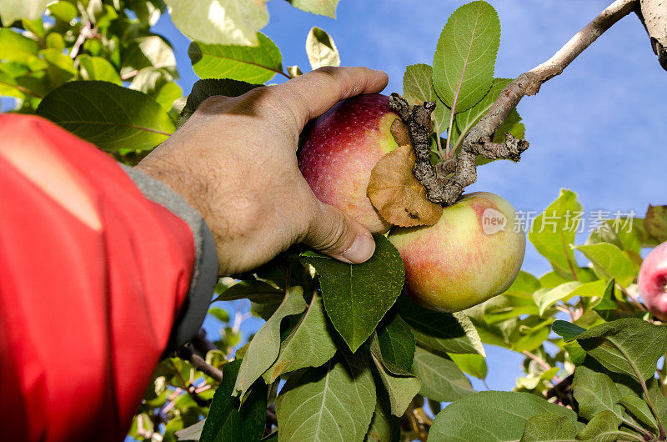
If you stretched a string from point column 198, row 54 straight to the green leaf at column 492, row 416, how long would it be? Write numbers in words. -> Two hundred seventy-four millimetres
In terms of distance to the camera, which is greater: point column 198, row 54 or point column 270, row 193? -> Point column 198, row 54
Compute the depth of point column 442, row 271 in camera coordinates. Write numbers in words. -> Three hundred eighty-seven millimetres
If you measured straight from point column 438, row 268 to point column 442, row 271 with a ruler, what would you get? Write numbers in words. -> Three millimetres
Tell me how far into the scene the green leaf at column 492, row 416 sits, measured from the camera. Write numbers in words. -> Four hundred twelve millimetres
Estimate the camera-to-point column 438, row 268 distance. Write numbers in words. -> Three hundred eighty-seven millimetres
